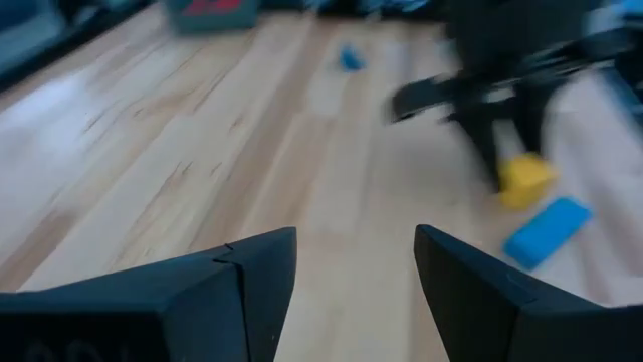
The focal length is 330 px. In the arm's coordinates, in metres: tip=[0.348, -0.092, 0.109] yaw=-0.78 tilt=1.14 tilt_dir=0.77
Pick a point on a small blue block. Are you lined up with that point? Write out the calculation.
Small blue block: at (349, 58)
Going straight down, the gripper lands at: (334, 359)
Error right in the image ≈ 0.027 m
Error up in the image ≈ 0.364 m
Image right, in the arm's axes = (cos(yaw), sin(yaw)) = (cos(-0.78), sin(-0.78)) = (0.711, -0.703)
Image up, in the arm's axes = (-sin(yaw), cos(yaw)) = (0.703, 0.711)
Move = error right * image right + error up * image up = 0.027 * (0.711, -0.703) + 0.364 * (0.703, 0.711) = (0.275, 0.240) m
Target = tip + move = (0.348, -0.092) + (0.275, 0.240) = (0.623, 0.148) m
Distance to move = sqrt(0.275^2 + 0.240^2) = 0.365 m
Lined up (within 0.02 m)? 0.365 >= 0.02, so no
